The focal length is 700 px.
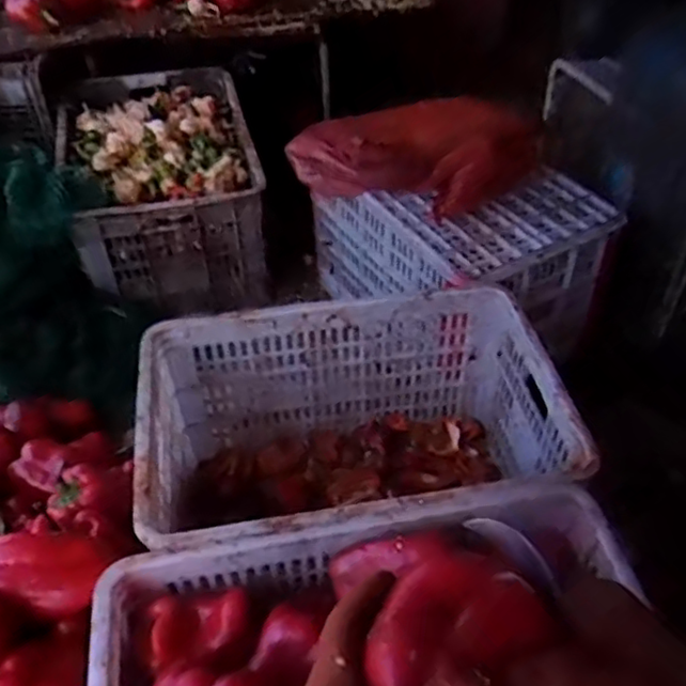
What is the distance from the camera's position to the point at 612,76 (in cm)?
118.8

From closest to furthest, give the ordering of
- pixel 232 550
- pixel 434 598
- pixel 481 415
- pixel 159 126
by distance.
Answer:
pixel 434 598 < pixel 232 550 < pixel 481 415 < pixel 159 126

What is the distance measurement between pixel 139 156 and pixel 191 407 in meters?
0.514

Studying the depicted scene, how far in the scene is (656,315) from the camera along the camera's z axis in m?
1.158

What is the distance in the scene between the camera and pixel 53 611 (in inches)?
26.56

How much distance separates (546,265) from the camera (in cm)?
108.7

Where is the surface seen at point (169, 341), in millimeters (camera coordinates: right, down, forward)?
(-231, -1, 951)

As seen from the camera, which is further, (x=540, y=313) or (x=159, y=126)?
(x=159, y=126)

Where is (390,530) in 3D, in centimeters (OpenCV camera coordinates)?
(5.0, 19.6, 72.3)

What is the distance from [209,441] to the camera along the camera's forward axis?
1081 mm

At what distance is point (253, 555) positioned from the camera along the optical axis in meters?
0.719

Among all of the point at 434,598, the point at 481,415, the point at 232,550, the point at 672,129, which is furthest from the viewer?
the point at 481,415

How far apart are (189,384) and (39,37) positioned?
0.879 m

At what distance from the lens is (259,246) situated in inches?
50.27

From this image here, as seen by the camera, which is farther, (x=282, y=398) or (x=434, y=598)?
(x=282, y=398)

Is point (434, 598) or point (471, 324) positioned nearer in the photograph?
point (434, 598)

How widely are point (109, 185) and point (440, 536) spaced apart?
0.898m

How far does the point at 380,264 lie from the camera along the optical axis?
1.200 meters

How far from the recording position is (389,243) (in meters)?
1.145

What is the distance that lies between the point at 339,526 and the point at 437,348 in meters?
0.415

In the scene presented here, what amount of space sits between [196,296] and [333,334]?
40.3 cm

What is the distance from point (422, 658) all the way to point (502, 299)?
0.695 m

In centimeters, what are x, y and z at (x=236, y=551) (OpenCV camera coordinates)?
(-10.7, 21.0, 70.2)
